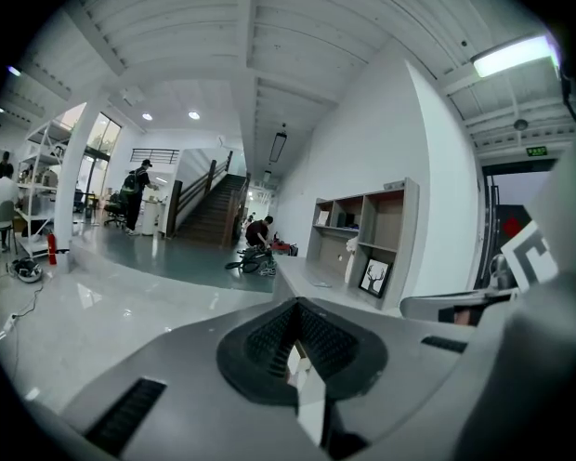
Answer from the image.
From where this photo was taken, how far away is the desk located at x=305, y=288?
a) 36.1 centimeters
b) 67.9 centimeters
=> b
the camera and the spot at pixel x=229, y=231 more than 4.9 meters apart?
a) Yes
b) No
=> b
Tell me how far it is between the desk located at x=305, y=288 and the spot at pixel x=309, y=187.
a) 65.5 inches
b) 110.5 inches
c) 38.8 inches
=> a
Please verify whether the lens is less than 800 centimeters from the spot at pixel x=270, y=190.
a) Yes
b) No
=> a
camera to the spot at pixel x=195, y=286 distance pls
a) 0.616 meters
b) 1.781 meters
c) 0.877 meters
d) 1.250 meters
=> d
